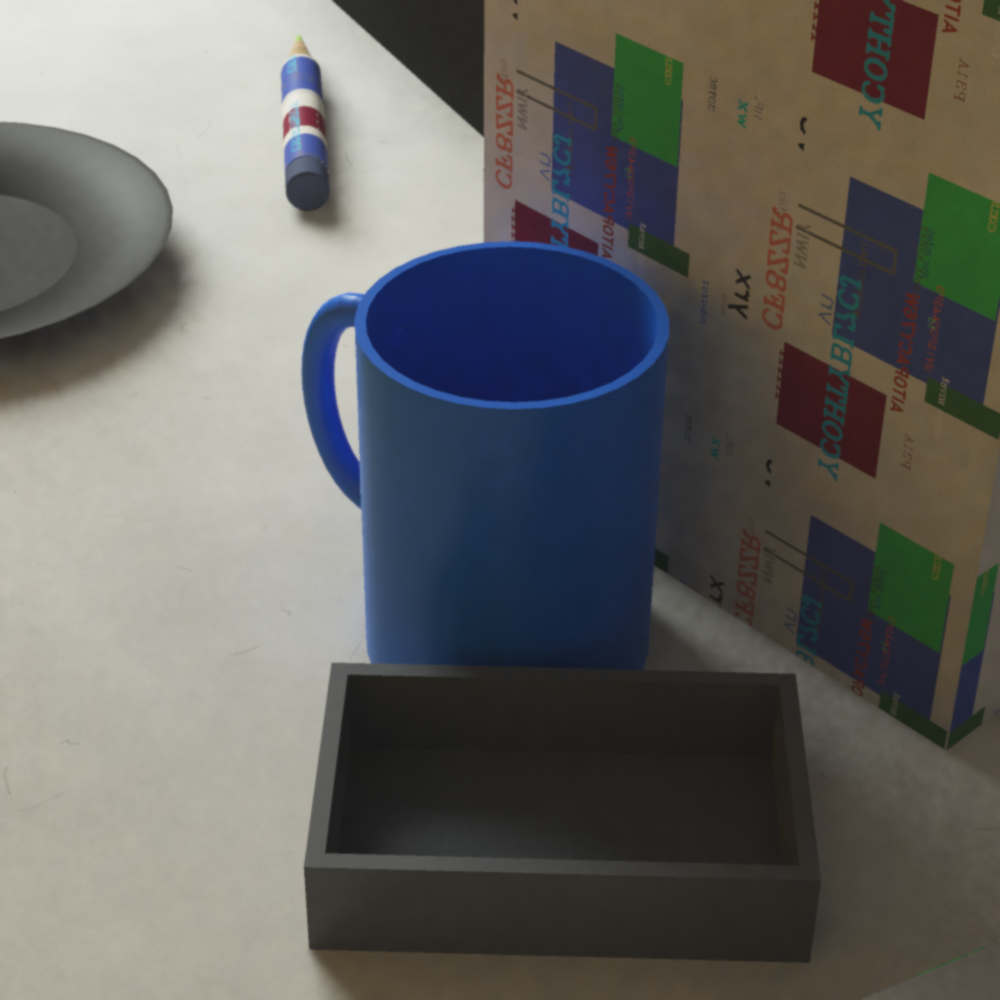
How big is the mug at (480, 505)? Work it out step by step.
Real size: about 11.9 cm
Edge pixels: (477, 665), (487, 242)
Apparent size = sqrt((487 - 477)^2 + (665 - 242)^2) = 423 px
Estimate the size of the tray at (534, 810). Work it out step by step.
Real size: about 12.6 cm
Edge pixels: (312, 805), (813, 818)
Apparent size = sqrt((813 - 312)^2 + (818 - 805)^2) = 501 px
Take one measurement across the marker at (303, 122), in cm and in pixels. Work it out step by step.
Real size: about 1.6 cm
Edge pixels: (283, 123), (324, 122)
Apparent size = sqrt((324 - 283)^2 + (123 - 122)^2) = 41 px
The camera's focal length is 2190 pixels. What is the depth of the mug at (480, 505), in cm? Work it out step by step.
Distance from the camera = focal length * real size / apparent size = 2190 * 11.9 / 423 = 61.6 cm
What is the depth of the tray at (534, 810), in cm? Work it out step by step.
Distance from the camera = focal length * real size / apparent size = 2190 * 12.6 / 501 = 55.1 cm
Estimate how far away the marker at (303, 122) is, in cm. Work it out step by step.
Distance from the camera = focal length * real size / apparent size = 2190 * 1.6 / 41 = 85.5 cm
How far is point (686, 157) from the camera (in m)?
0.593
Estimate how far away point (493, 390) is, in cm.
64.6
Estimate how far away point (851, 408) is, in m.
0.585
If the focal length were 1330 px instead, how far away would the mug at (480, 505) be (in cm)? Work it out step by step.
Distance from the camera = focal length * real size / apparent size = 1330 * 11.9 / 423 = 37.4 cm
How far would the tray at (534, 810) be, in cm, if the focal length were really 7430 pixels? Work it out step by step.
Distance from the camera = focal length * real size / apparent size = 7430 * 12.6 / 501 = 186.9 cm
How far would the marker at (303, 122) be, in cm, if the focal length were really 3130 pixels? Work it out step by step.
Distance from the camera = focal length * real size / apparent size = 3130 * 1.6 / 41 = 122.1 cm
